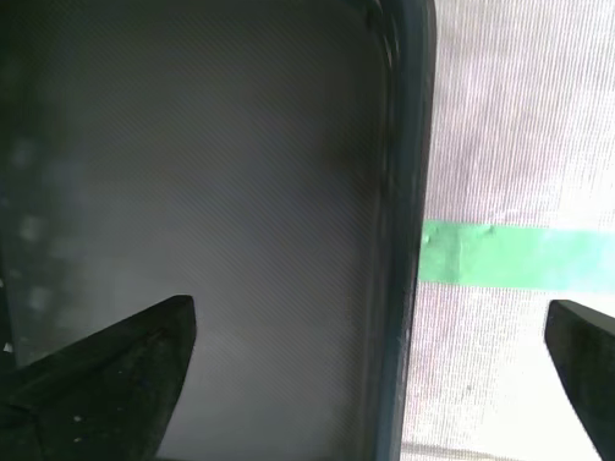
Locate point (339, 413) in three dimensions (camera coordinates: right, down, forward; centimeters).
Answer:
(1.0, 5.9, 15.1)

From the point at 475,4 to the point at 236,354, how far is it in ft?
0.400

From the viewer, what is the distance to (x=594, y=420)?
3.42 inches

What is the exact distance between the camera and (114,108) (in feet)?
0.453

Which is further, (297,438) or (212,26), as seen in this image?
(297,438)

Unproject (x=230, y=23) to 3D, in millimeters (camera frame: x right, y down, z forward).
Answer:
(-20, -55, 126)

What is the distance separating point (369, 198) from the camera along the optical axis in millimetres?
132

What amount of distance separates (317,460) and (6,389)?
11.6 cm

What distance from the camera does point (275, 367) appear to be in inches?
5.95

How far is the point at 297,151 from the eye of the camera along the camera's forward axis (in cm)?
13.2

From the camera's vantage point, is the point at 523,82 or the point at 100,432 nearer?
the point at 100,432

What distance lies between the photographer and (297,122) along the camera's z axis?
130 millimetres

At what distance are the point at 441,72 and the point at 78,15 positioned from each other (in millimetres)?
101

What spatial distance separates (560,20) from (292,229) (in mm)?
89

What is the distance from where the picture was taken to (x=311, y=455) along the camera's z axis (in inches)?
6.18

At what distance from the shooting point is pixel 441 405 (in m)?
0.148

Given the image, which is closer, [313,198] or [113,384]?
[113,384]

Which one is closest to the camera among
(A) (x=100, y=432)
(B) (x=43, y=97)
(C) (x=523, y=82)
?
(A) (x=100, y=432)

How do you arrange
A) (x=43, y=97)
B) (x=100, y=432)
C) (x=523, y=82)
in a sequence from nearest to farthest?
(x=100, y=432)
(x=523, y=82)
(x=43, y=97)

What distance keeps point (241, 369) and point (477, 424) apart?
7.8 cm

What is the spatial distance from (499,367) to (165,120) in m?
0.123

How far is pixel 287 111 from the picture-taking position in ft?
0.427

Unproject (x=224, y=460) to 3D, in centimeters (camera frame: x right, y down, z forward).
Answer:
(-2.9, 7.9, 16.3)
